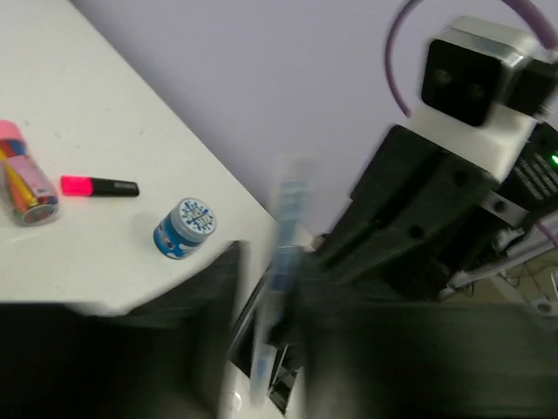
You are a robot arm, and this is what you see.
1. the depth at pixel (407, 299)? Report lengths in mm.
175 mm.
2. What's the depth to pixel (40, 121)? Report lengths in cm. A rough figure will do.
47 cm.
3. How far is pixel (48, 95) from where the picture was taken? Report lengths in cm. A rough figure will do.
51 cm.
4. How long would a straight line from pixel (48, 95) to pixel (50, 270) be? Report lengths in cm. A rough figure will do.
29 cm.
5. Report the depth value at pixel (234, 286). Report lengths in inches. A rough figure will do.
5 in.
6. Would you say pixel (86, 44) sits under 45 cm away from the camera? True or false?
False.
